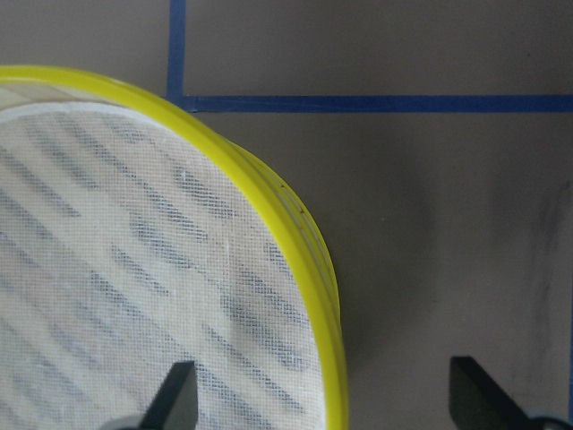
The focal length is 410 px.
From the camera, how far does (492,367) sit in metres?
0.239

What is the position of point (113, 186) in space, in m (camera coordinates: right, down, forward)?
(-0.072, -0.010, 0.166)

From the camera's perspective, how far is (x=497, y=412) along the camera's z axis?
11.0 centimetres

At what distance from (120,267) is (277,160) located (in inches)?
4.47

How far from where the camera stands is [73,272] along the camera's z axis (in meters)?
0.170

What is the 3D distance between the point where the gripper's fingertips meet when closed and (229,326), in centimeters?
3.9

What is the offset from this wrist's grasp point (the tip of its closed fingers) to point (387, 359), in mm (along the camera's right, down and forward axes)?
(45, 27, 84)

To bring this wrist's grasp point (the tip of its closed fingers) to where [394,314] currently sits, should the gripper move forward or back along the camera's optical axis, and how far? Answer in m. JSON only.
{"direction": "forward", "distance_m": 0.084}

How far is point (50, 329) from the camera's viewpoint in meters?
0.171

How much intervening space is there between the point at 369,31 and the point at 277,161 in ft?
0.305

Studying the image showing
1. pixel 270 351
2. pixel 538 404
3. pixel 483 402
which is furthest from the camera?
pixel 538 404

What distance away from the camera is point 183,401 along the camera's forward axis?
0.415 ft

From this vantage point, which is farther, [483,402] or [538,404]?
[538,404]

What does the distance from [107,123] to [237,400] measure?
0.119 metres

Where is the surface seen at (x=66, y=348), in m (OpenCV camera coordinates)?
(-0.093, 0.057, 0.170)

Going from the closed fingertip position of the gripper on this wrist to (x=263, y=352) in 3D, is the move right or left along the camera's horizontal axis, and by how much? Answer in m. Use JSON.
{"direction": "left", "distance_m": 0.022}

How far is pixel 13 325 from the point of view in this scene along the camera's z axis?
17.2cm

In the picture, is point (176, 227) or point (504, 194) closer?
point (176, 227)

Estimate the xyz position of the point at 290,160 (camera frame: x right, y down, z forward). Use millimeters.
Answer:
(-1, -31, 247)

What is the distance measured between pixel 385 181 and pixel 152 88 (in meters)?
0.152

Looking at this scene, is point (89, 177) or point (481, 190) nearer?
point (89, 177)

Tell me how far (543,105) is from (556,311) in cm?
11.8

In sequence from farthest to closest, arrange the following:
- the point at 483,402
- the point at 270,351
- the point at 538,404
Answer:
the point at 538,404
the point at 270,351
the point at 483,402

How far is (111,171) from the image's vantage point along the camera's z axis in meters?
0.165

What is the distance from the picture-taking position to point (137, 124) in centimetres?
15.6

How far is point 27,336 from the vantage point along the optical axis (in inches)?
6.76

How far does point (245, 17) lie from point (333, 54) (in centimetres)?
5.8
